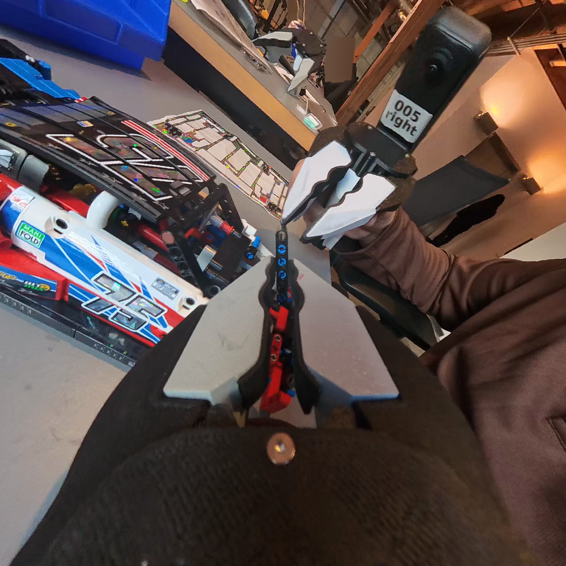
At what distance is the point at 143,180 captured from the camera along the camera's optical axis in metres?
0.116

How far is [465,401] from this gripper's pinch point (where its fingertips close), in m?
0.233

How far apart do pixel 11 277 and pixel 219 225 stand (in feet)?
0.347

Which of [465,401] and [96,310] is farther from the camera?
[465,401]

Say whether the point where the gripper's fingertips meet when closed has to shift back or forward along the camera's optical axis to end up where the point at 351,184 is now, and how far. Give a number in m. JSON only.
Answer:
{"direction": "forward", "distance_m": 0.066}

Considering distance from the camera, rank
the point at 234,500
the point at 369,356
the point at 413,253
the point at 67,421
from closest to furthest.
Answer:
the point at 234,500 < the point at 369,356 < the point at 67,421 < the point at 413,253

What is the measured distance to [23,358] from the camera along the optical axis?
0.351 feet

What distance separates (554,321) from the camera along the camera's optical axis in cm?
23.5

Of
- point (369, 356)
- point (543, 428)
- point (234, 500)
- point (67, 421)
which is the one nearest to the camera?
point (234, 500)

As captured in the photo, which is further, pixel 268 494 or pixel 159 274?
pixel 159 274

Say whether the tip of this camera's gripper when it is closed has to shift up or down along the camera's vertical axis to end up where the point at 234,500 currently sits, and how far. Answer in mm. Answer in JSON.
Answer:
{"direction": "down", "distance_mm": 54}

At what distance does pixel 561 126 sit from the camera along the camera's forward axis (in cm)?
376.5

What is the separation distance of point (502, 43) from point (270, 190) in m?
6.005

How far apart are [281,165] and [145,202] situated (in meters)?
0.428

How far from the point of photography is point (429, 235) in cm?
471.9

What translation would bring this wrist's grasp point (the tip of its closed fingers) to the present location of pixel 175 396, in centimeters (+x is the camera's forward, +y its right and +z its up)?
(-8.9, -2.8, -4.5)

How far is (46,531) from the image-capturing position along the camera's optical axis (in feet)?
0.139

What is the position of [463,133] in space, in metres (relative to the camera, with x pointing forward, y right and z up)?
(4.332, 3.299, 2.724)

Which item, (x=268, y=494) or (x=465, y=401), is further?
(x=465, y=401)

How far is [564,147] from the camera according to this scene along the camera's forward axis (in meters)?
3.842

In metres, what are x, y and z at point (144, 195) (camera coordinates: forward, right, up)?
(0.111, -0.065, 0.041)

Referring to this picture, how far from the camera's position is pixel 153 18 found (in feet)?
1.024

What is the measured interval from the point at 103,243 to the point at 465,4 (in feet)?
20.860

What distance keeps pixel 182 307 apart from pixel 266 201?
260 mm

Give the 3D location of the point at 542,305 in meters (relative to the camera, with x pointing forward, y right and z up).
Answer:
(0.252, 0.276, -0.024)

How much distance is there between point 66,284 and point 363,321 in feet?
0.453

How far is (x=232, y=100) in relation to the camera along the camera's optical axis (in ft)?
1.507
